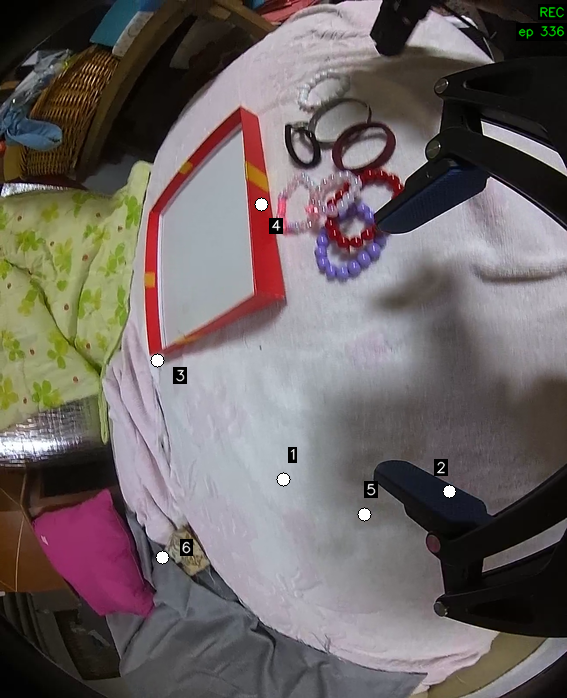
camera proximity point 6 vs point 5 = point 5
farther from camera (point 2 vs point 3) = point 3
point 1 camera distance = 228 millimetres
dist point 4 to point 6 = 686 millimetres
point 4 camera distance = 214 millimetres
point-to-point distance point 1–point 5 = 85 millimetres
